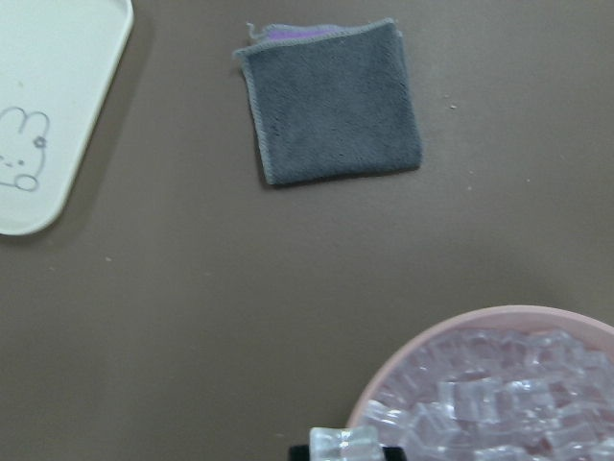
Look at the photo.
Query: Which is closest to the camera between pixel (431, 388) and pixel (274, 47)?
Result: Pixel (431, 388).
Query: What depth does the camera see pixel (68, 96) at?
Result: 14.1 inches.
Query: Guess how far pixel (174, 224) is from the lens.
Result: 13.3 inches.
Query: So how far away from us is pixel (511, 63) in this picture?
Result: 14.3 inches.
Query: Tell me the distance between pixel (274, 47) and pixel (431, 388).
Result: 10.8 inches.
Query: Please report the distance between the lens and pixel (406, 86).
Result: 13.6 inches.
